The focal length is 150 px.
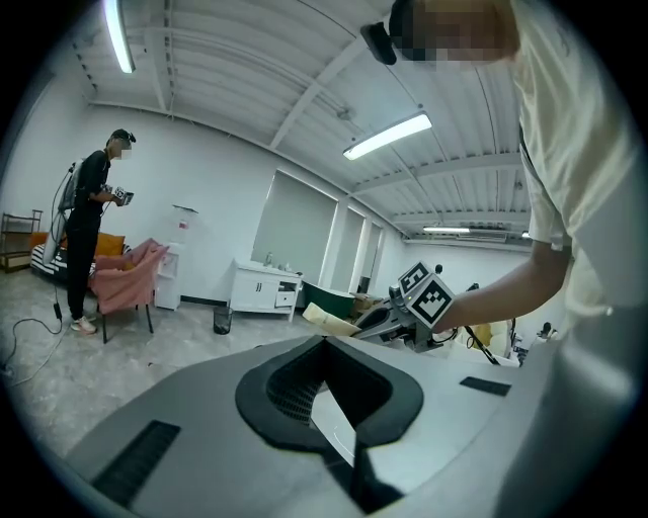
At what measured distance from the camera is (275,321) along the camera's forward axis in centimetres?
232.5

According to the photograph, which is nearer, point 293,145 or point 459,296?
point 459,296

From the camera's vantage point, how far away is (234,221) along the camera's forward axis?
226.1 centimetres

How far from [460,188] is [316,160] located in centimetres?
282.0

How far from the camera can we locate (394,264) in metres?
5.007

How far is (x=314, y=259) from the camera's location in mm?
3379

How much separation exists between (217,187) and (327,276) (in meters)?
2.846

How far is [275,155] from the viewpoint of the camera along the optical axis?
2.500 m

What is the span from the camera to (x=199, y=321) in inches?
62.03

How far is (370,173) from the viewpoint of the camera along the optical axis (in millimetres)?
2733

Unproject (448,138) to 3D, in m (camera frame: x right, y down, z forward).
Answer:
(1.579, -1.554, 1.332)

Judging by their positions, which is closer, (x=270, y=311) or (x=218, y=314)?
(x=218, y=314)

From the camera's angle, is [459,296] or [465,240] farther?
[465,240]

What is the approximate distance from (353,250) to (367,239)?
53.7 centimetres

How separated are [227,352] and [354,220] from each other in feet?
12.520

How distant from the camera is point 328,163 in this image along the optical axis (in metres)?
2.729

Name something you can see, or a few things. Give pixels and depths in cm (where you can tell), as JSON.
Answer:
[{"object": "pink chair", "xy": [127, 274]}, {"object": "white cabinet", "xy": [265, 288], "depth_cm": 215.5}]

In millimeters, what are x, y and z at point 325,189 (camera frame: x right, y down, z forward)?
(3, -1560, 3284)
